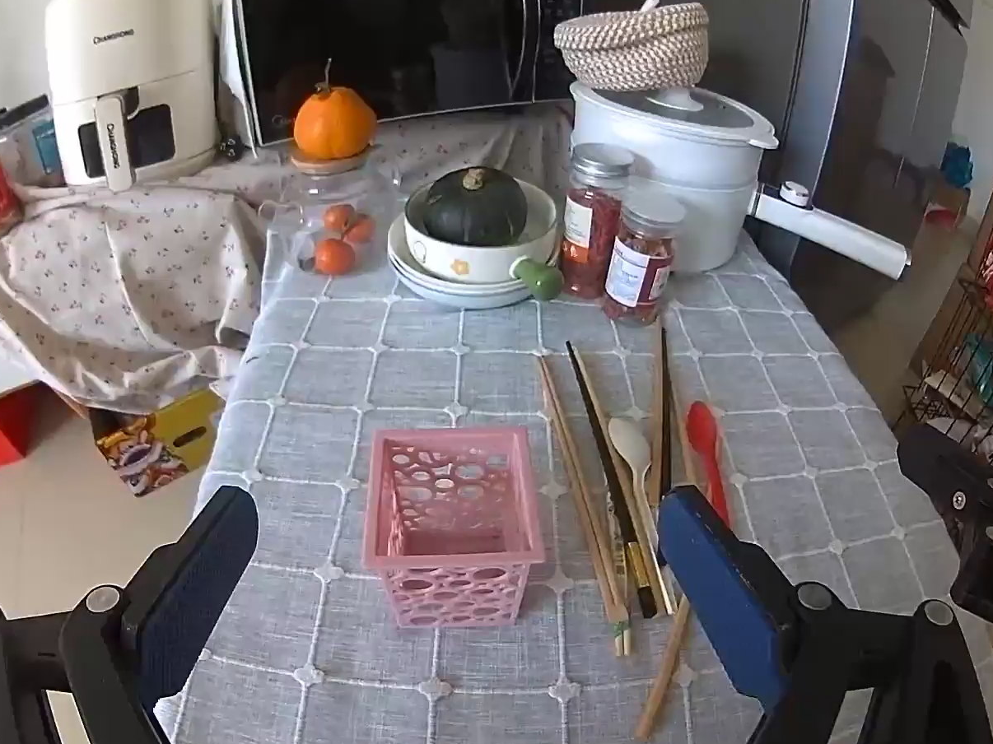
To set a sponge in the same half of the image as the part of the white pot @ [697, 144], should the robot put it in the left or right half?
right

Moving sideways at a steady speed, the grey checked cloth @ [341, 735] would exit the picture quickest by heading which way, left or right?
left

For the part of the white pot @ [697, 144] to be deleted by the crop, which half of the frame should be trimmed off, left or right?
right

